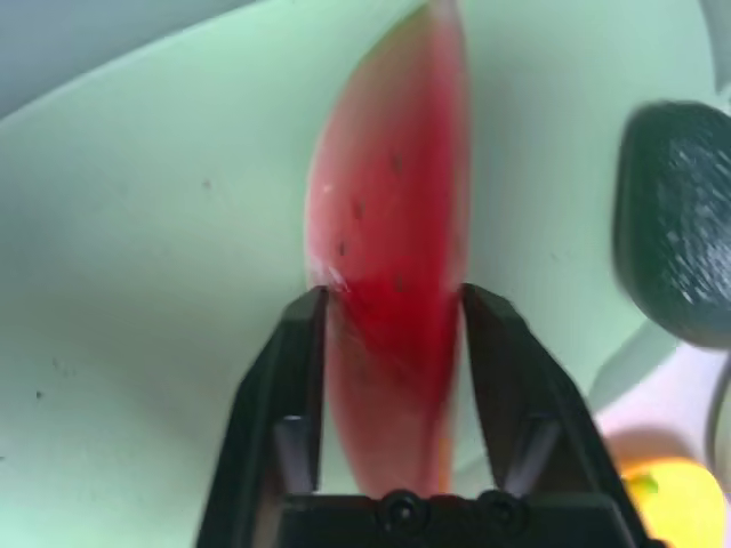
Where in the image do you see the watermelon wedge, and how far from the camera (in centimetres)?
(x=388, y=218), 11 cm

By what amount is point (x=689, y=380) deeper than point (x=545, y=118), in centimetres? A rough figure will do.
7 cm

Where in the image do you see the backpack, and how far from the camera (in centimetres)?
not found

